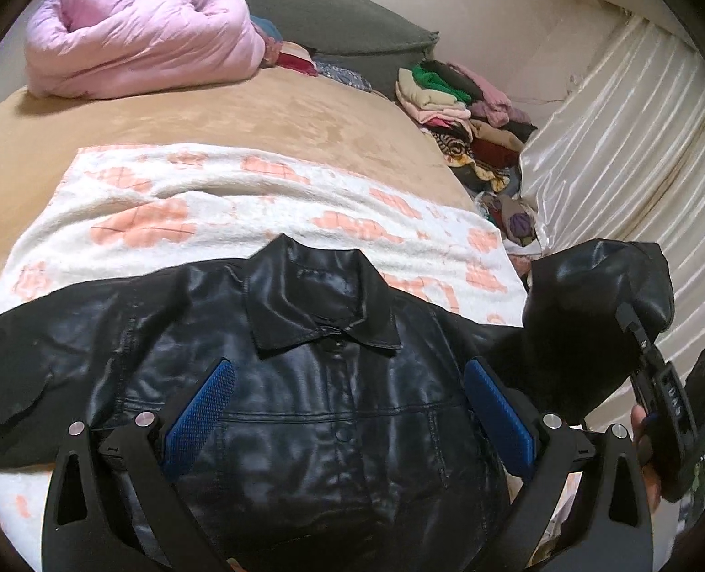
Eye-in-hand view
The scene depth at the collared jacket at (302, 394) is twenty-six centimetres.
The scene depth at the point at (171, 329) is twenty-two centimetres.
The scene depth at the tan bed at (165, 120) is forty-four centimetres.
The scene depth at the point at (302, 473) is twenty-one centimetres.
The scene depth at the point at (543, 227) is one hundred forty-three centimetres.
The scene depth at the point at (460, 176) is one hundred fifty-five centimetres.
Of the pair the point at (349, 294) and the point at (326, 222), the one farther out is the point at (326, 222).
